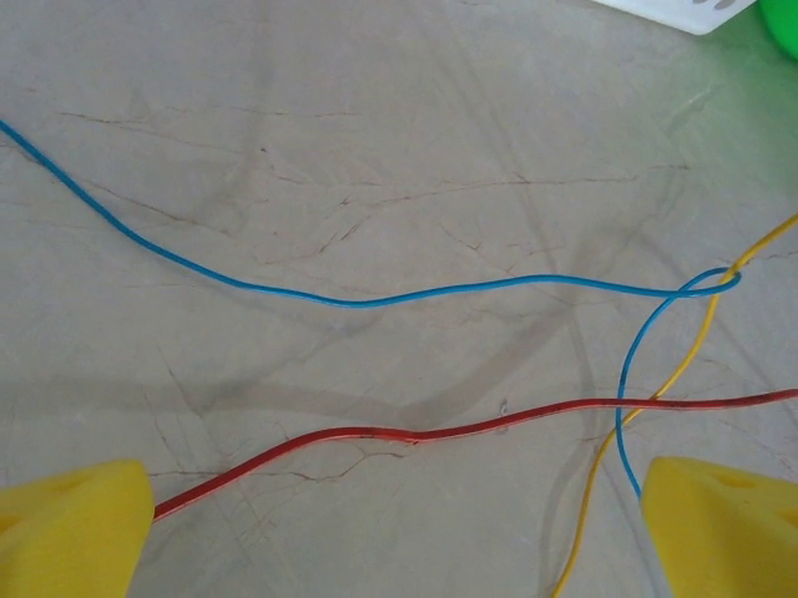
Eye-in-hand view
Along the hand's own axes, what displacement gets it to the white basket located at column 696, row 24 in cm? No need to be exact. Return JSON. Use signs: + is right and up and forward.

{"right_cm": 15, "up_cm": 9, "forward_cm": 21}

